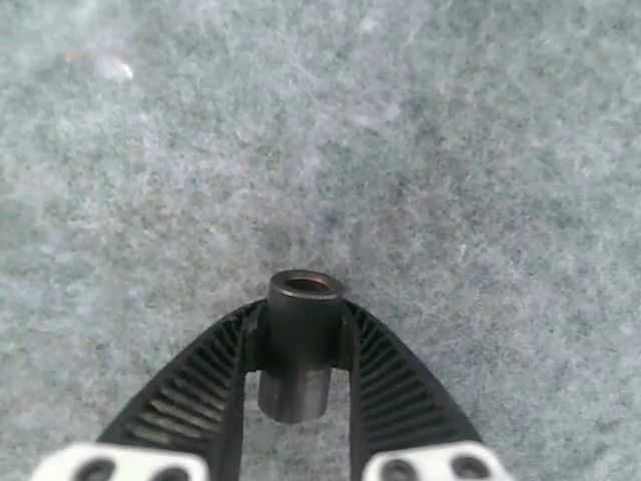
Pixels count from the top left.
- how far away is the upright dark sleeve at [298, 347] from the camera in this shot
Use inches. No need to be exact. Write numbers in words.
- Four inches
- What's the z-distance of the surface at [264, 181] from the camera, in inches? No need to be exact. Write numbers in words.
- Five inches
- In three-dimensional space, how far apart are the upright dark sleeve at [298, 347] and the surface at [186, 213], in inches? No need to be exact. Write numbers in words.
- Two inches
